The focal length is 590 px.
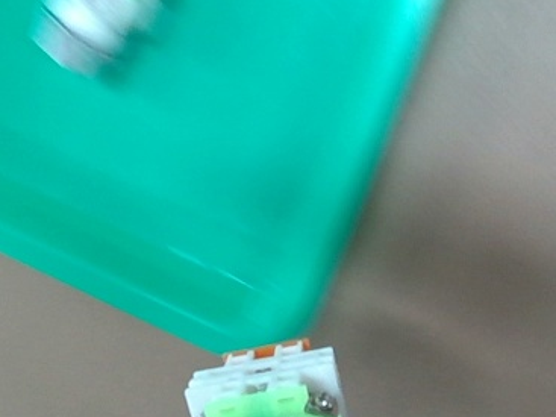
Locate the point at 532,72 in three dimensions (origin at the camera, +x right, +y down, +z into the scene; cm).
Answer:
(9.5, -5.1, 21.8)

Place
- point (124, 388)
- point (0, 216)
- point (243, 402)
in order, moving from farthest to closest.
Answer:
point (124, 388)
point (0, 216)
point (243, 402)

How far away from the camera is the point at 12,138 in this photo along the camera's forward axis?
11.45 inches

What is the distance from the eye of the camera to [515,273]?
0.772 feet

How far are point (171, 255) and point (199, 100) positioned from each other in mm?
73

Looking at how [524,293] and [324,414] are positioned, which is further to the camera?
[524,293]

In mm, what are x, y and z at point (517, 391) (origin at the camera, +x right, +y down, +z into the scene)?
(105, 81, 246)

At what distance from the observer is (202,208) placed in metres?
0.270

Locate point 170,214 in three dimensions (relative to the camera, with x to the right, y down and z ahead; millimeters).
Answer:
(-49, 3, 275)

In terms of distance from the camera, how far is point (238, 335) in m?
0.251

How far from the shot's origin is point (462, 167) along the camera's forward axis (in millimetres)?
233

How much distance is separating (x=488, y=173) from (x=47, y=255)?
0.649ft

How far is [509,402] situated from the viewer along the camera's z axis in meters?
0.248

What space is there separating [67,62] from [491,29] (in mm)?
177

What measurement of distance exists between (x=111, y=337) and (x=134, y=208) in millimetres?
72

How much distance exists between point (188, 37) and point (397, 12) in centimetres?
8.8

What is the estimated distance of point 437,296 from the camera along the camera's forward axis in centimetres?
24.7

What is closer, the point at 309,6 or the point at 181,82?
the point at 309,6

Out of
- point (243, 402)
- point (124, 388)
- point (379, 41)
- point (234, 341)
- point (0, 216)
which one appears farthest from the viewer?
point (124, 388)

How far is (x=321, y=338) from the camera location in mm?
268

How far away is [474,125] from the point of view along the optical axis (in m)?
0.228

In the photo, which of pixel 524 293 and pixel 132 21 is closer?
pixel 524 293

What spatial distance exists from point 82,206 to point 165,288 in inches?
2.34
